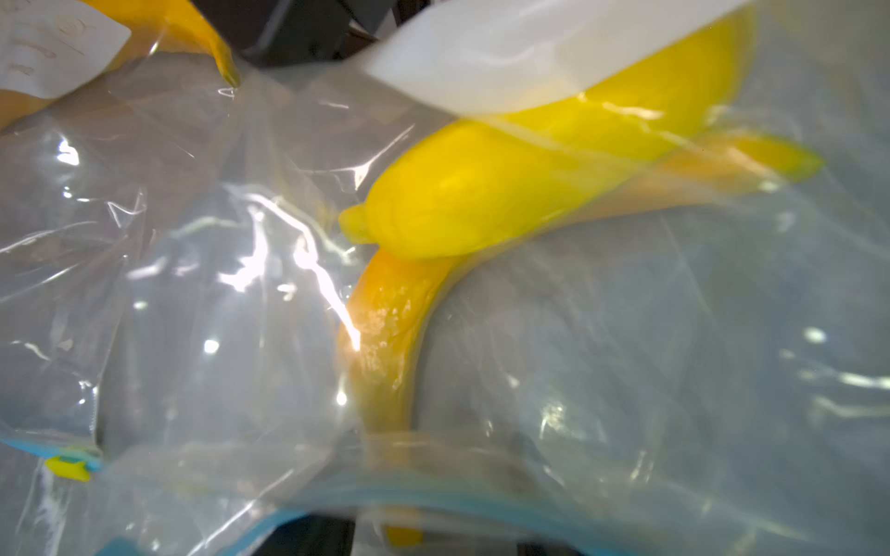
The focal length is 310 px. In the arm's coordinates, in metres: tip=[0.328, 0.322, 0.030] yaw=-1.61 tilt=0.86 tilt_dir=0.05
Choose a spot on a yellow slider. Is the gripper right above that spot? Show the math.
Yellow slider: at (68, 470)
Spot straight below the gripper: (441, 444)
Gap right in the picture: about -0.139 m
Gap up in the picture: about -0.010 m
Picture right, in the arm's axes = (cos(yaw), sin(yaw)) = (cos(-1.61), sin(-1.61)) = (-0.039, -0.999)
Picture up, in the arm's axes = (-sin(yaw), cos(yaw)) = (0.999, -0.039)
Move = gap right * picture right + gap up * picture up = -0.139 * (-0.039, -0.999) + (-0.010) * (0.999, -0.039) = (-0.005, 0.139) m
Goal = tip + move = (0.328, 0.322) + (-0.005, 0.139) = (0.323, 0.461) m
Distance to move = sqrt((-0.005)^2 + 0.139^2) = 0.139 m
Lined up (within 0.02 m)? 0.139 >= 0.02, so no
